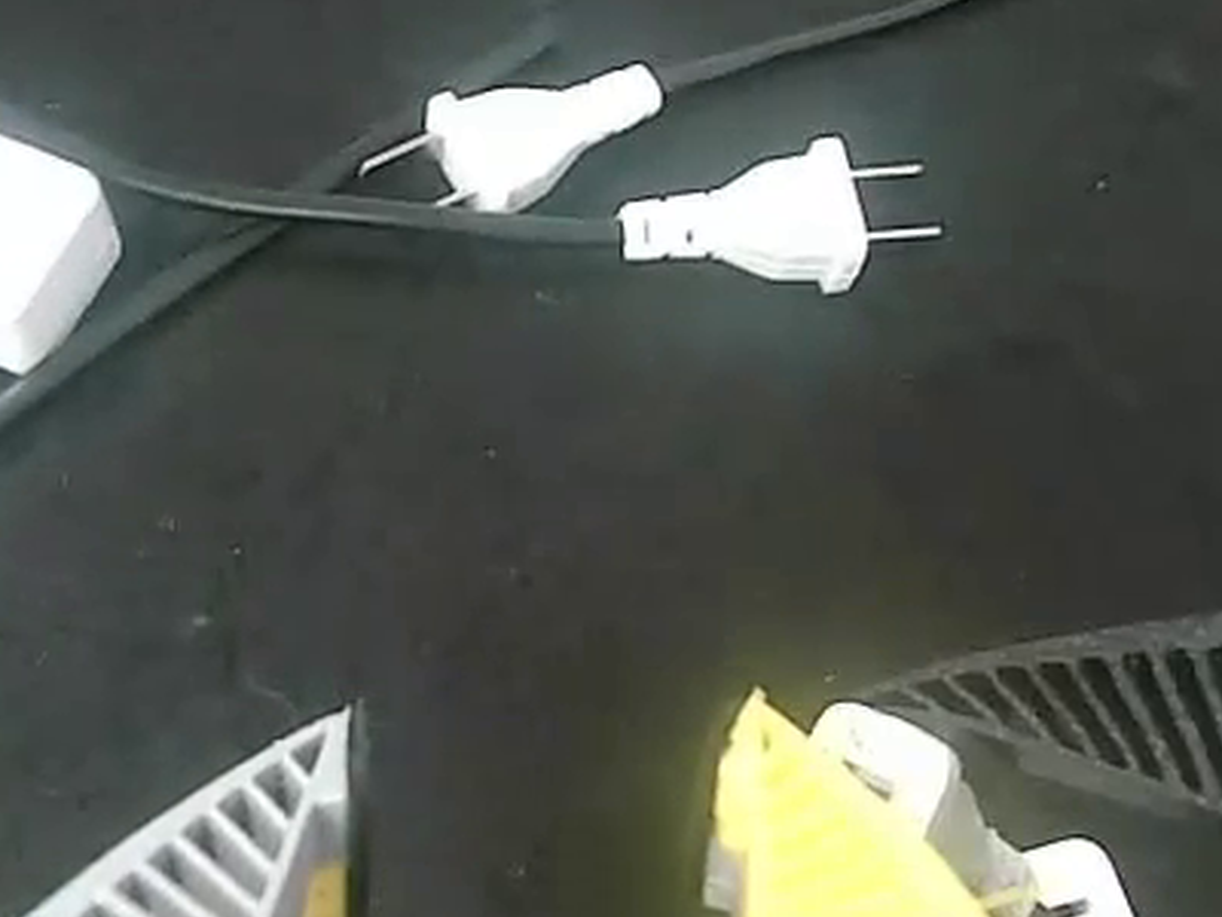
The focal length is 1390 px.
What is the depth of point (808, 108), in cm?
24.8
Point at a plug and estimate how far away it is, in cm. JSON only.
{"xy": [789, 224], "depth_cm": 22.5}
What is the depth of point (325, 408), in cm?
22.3
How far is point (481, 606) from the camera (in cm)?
21.2
